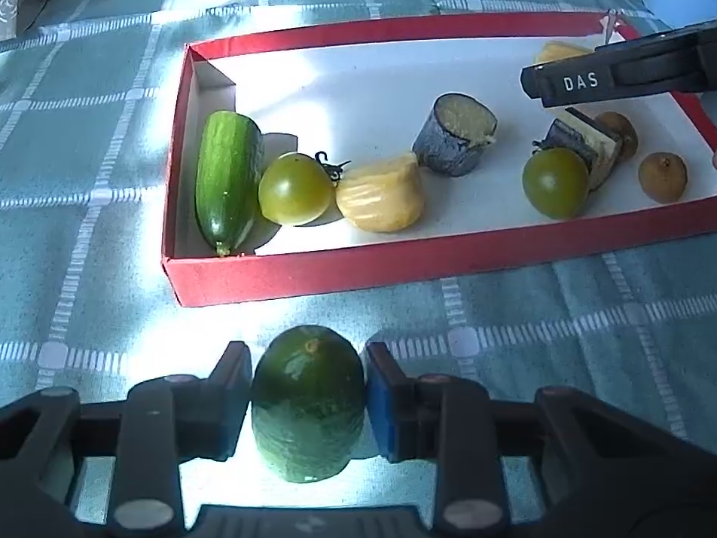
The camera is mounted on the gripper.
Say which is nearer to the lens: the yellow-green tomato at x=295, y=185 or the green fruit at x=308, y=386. The green fruit
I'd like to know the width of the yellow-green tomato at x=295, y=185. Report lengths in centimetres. 3.5 centimetres
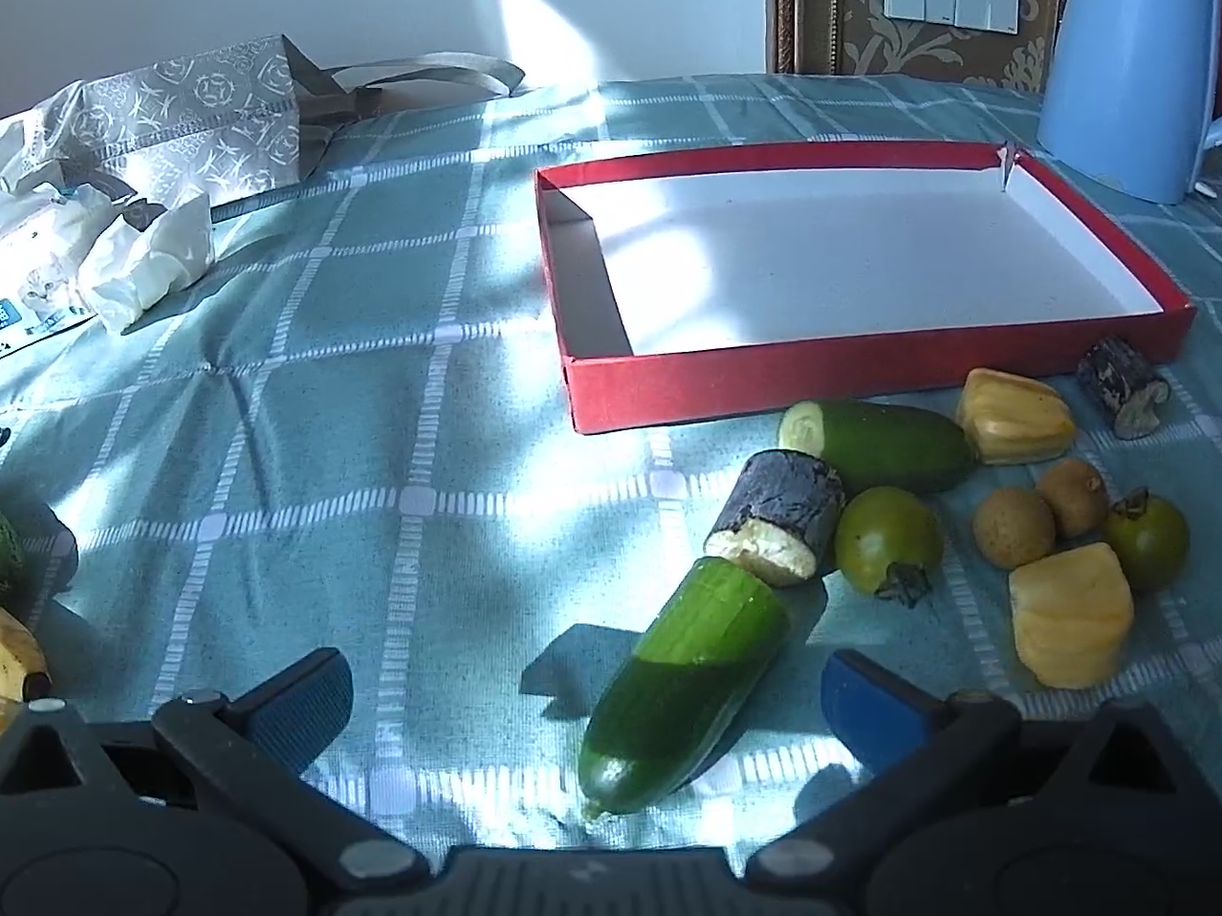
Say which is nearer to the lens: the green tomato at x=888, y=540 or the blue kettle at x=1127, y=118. The green tomato
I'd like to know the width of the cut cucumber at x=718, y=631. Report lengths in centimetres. 3.1 centimetres
